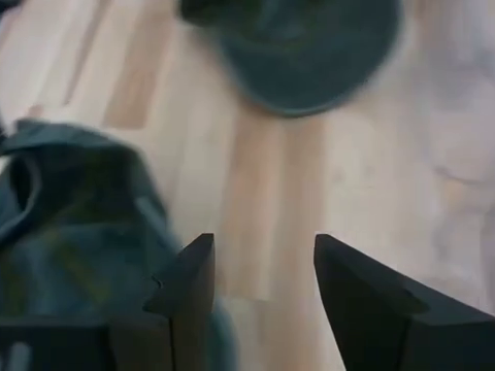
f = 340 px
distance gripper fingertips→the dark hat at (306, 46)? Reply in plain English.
The straight-line distance between the gripper tips and the dark hat at (306, 46) is 0.285 meters.

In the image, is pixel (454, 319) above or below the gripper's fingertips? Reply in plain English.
Pixel (454, 319) appears below the gripper's fingertips in the image.

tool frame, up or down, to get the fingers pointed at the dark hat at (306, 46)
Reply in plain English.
For pointing at the dark hat at (306, 46), the required vertical shift in gripper coordinates is up.

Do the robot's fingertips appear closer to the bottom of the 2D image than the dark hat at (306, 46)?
Yes.

